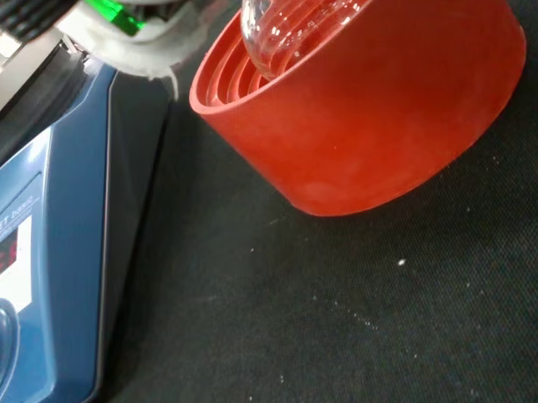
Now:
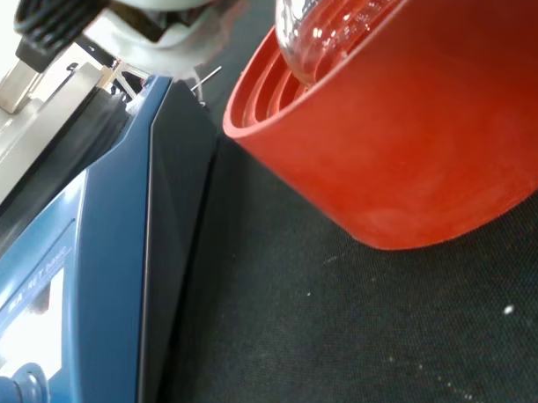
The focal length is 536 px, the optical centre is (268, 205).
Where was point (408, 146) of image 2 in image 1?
[340, 135]
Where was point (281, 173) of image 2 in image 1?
[238, 147]
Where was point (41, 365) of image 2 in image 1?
[10, 300]
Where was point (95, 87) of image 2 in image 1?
[56, 47]
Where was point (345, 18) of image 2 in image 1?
[299, 20]
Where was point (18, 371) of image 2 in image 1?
out of view
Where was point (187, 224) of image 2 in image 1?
[140, 185]
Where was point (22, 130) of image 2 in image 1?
out of view
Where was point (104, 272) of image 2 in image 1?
[69, 221]
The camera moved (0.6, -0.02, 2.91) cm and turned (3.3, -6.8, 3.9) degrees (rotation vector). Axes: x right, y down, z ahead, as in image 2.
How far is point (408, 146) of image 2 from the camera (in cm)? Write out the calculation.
In image 1: (340, 135)
Lens distortion: small
Corrected for the turn = (340, 135) rotated by (-3.3, 6.8, -3.9) degrees = (401, 158)
Shift in y = 158 − 146 = 12 px
Pixels from centre = 158 − 205 = -47 px
Depth = (focal length × move down − pixels from centre × move ahead) ÷ shift = (536 × (-0.02) − (-47) × 2.91) ÷ 12 = (-10.72 − (-136.77)) ÷ 12 = 126.05 ÷ 12 = 10.5 cm
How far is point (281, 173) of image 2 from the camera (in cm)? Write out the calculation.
In image 1: (238, 147)
Lens distortion: small
Corrected for the turn = (238, 147) rotated by (-3.3, 6.8, -3.9) degrees = (299, 178)
Shift in x = 299 − 281 = 18 px
Pixels from centre = 299 − 268 = 31 px
Depth = (focal length × move right − pixels from centre × move ahead) ÷ shift = (536 × 0.6 − 31 × 2.91) ÷ 18 = (321.6 − 90.21) ÷ 18 = 231.39 ÷ 18 = 12.9 cm
